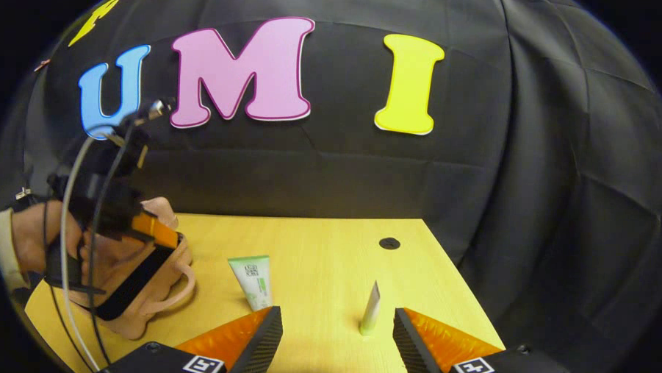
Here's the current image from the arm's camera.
- Given point 414,164 and the suitcase at 146,306, return the one farther from the camera.
- point 414,164
- Say which is more distant from the camera: the wooden table at 319,254 or the slim green-capped tube at 370,308.
- the wooden table
- How far is it from point 214,123 over to point 411,226? Roughly is fine.
- about 63 centimeters
- How far away from the viewer does point 411,226 sit? Roughly is fine.
- about 65 centimeters
- Estimate the camera's range to point 504,137. Roughly is fine.
- about 59 centimeters
- Estimate the camera's range to point 487,62. Roughly is fine.
- about 50 centimeters
- How far off is point 214,123 from whoever took this picture? Roughly is fine.
- about 52 centimeters
